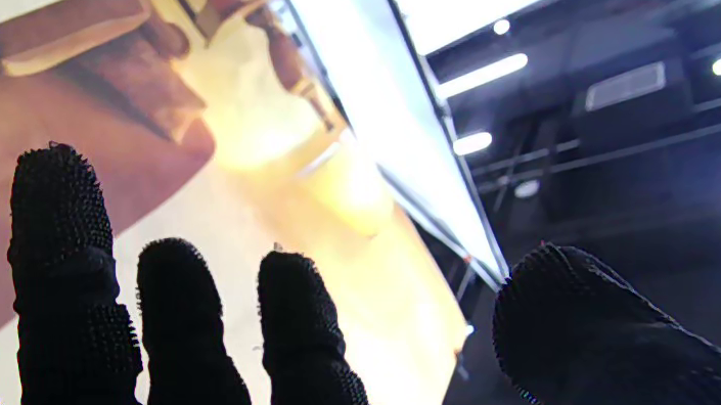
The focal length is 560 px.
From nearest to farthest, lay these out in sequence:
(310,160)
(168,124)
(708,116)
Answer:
(168,124) < (310,160) < (708,116)

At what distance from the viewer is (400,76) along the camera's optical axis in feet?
4.578

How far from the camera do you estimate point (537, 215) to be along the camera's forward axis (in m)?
4.019

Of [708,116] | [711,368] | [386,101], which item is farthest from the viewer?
[708,116]

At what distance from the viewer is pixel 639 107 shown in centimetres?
402.2

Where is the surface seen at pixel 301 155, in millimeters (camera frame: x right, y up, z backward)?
(-130, 98, -1199)

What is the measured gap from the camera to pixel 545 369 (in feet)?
0.279

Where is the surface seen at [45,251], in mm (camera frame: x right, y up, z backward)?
(-57, -8, -93)

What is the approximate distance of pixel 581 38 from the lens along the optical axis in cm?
445.5

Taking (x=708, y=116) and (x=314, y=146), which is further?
(x=708, y=116)

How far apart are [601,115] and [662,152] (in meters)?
0.491

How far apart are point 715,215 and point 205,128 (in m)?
3.312

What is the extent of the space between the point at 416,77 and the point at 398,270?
0.453m

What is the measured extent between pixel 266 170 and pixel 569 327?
3.424ft

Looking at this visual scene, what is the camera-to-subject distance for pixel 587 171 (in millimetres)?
4005

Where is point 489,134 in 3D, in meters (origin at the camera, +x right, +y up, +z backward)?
(0.928, 0.495, -4.528)

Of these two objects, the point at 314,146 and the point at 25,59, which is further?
the point at 314,146

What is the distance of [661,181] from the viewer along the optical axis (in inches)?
147.54

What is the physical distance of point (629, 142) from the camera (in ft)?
12.907

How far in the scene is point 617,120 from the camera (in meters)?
4.066

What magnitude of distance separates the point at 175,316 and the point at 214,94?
98.7cm

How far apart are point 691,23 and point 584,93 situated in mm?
687

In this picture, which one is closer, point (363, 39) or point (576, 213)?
point (363, 39)
